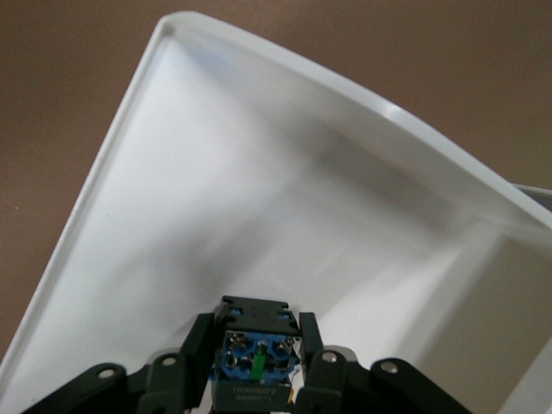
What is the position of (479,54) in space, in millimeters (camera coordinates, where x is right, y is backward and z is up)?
(198, -325, 151)

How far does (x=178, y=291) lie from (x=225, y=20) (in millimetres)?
211

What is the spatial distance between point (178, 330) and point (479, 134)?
349mm

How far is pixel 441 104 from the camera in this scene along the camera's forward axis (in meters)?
0.328

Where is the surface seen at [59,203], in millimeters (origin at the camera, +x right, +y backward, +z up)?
(-173, -261, 3)

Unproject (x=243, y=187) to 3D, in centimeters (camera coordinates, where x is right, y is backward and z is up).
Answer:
(-1.6, -15.4, 1.0)

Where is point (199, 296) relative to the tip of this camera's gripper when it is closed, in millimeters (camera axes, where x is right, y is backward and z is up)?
(-28, -3, 16)

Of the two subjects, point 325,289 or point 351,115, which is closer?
point 351,115

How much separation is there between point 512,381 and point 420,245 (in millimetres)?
72

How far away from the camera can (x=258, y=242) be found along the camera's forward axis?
16.6cm

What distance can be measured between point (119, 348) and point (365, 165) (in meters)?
0.148

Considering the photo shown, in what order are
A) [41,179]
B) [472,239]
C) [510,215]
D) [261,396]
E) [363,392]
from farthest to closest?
1. [41,179]
2. [472,239]
3. [510,215]
4. [261,396]
5. [363,392]

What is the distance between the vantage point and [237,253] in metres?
0.164

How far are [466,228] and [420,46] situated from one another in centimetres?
20.2

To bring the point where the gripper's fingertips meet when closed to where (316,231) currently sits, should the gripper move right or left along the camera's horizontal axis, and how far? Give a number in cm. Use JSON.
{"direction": "right", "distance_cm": 3.1}

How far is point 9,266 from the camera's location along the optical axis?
0.865ft

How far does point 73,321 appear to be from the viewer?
14.2 cm

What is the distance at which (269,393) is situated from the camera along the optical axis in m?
0.134

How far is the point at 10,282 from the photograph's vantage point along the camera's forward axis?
0.876ft

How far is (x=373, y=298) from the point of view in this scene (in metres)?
0.189

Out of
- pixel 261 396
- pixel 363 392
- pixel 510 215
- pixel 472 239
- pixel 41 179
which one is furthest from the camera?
pixel 41 179

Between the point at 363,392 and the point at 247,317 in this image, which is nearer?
the point at 363,392

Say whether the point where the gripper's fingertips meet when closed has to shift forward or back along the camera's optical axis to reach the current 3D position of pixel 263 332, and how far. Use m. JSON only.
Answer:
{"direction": "back", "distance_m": 0.030}

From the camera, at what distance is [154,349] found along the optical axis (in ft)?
0.553

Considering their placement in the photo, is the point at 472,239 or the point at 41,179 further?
the point at 41,179

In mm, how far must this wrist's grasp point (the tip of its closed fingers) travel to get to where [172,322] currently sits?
42

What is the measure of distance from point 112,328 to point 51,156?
0.547 ft
